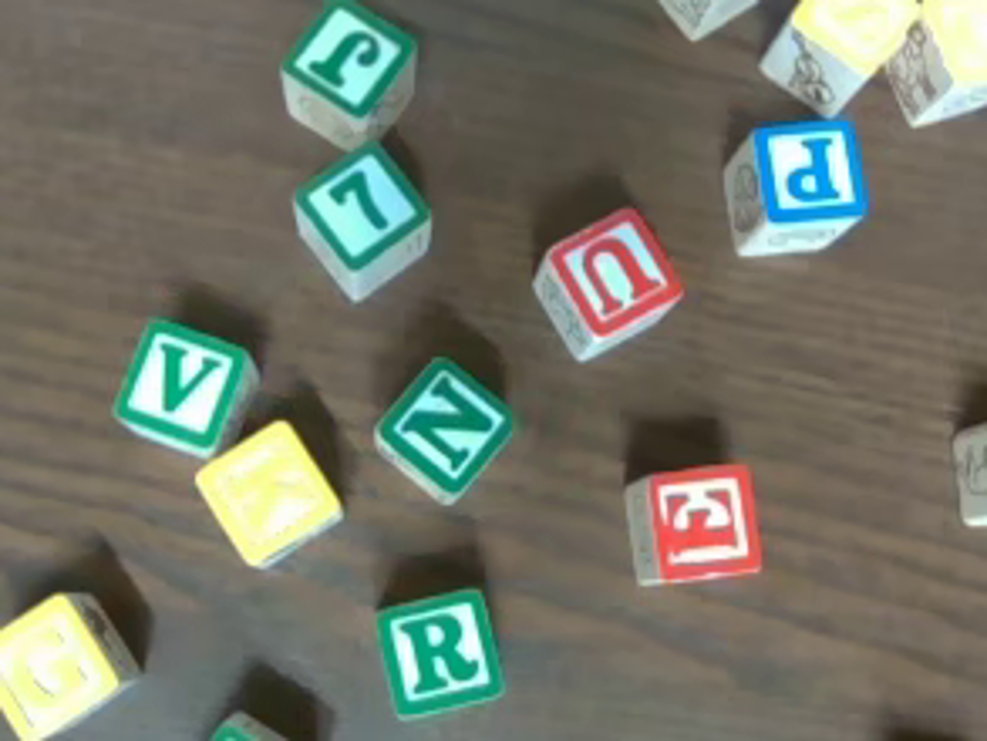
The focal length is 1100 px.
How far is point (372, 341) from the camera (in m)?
0.34
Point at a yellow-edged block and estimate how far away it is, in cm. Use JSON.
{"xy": [264, 490], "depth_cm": 30.0}
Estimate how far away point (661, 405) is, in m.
0.34
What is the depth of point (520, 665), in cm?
32.6
